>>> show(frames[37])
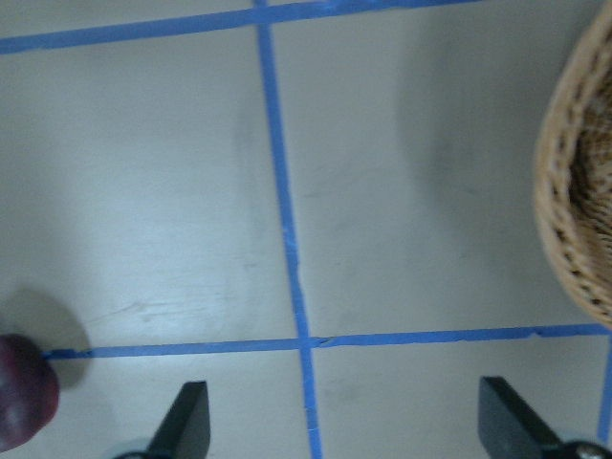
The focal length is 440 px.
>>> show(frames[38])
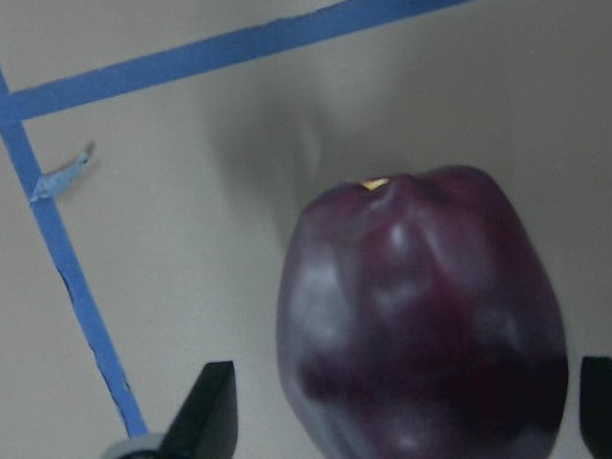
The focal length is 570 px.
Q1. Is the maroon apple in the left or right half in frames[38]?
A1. right

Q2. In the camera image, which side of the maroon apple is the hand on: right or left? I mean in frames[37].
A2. right

